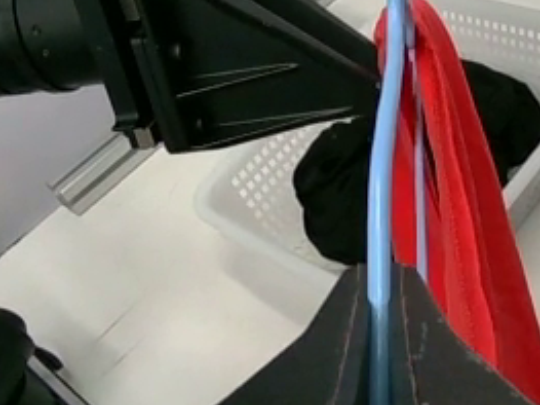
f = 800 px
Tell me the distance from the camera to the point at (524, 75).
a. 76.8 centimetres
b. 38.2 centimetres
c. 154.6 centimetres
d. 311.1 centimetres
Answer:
a. 76.8 centimetres
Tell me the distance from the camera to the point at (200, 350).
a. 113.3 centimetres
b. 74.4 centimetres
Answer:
b. 74.4 centimetres
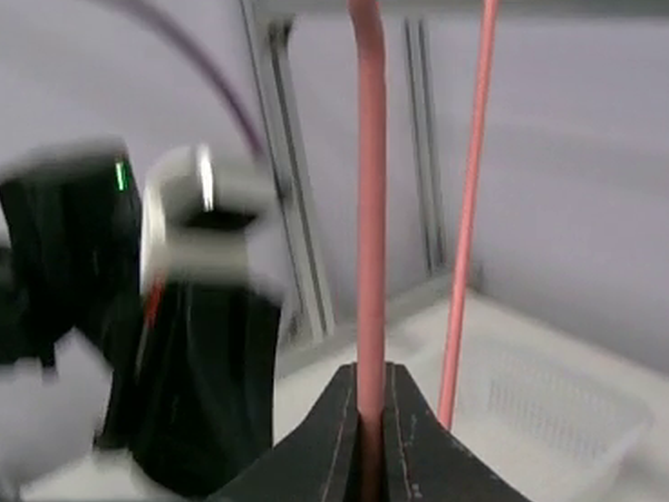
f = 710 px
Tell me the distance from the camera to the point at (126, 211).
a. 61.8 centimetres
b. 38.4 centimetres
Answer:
b. 38.4 centimetres
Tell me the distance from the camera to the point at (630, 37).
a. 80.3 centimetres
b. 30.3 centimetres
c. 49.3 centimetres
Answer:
a. 80.3 centimetres
